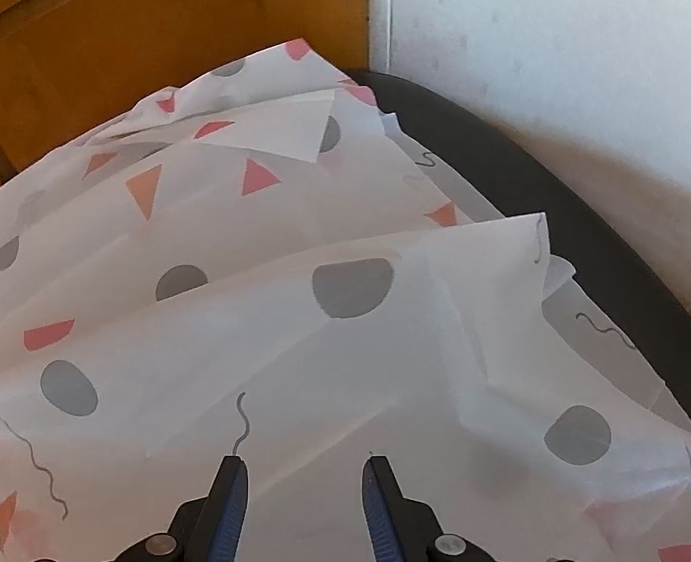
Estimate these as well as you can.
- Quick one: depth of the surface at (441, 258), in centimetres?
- 15.2 cm
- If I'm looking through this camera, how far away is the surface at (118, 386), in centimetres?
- 15.0 cm
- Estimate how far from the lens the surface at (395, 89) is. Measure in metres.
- 0.358 m
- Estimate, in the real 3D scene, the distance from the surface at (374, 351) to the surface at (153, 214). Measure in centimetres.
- 16.4 cm
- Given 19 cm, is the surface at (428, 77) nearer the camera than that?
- no
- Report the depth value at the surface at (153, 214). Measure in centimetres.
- 23.0 cm
